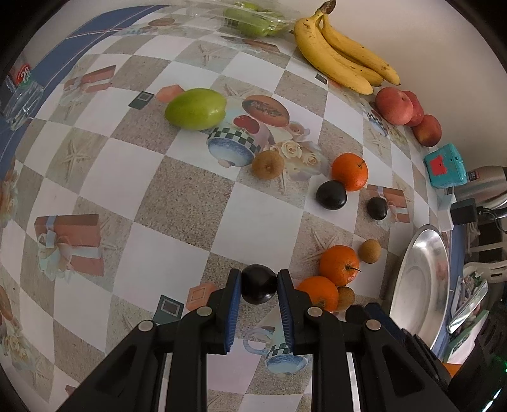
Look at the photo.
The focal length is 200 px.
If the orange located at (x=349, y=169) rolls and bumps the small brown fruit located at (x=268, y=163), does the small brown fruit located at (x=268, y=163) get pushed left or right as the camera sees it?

left

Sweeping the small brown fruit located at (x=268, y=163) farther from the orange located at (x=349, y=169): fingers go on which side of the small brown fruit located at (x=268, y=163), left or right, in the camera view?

right

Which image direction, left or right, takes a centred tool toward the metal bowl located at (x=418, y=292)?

right

